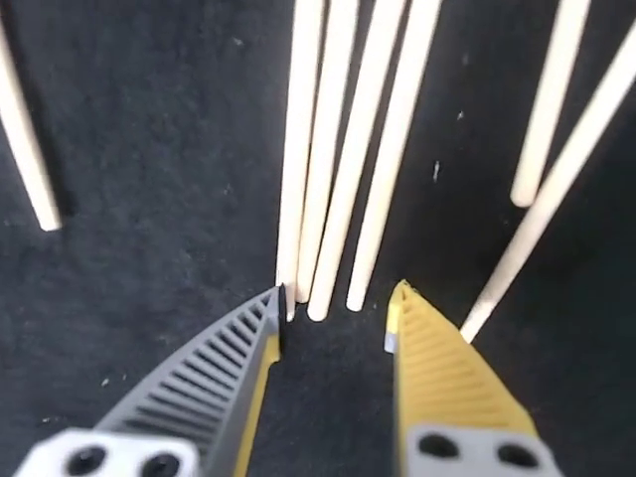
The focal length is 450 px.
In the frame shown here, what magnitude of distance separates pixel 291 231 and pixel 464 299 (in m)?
0.05

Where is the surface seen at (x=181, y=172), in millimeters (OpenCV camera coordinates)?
(-32, -15, 116)

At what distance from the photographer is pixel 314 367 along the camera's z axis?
138 millimetres

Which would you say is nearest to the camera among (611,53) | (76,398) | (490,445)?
(490,445)

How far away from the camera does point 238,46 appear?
0.10 metres

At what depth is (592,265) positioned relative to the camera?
125 millimetres

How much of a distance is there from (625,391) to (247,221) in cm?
13.0

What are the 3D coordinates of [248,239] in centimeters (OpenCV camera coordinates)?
(-1.6, 0.2, 12.3)

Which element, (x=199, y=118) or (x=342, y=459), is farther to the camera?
(x=342, y=459)

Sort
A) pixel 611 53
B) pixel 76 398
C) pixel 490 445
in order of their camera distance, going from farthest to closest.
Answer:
pixel 76 398, pixel 611 53, pixel 490 445

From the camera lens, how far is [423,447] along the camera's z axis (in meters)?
0.08

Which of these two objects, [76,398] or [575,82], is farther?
[76,398]

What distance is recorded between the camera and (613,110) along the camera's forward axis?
0.11 metres

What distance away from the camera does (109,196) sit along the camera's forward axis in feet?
0.38

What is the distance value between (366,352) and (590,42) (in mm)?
97

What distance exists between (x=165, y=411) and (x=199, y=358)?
0.02 meters

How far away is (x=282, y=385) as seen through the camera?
141mm

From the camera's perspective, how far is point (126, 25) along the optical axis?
0.333 ft

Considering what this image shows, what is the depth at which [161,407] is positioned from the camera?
87mm

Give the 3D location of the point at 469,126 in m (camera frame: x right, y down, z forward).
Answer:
(0.039, -0.026, 0.110)

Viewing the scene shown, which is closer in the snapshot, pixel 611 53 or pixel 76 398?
pixel 611 53

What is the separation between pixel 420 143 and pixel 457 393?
0.06 metres

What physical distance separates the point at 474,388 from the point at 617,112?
0.07m
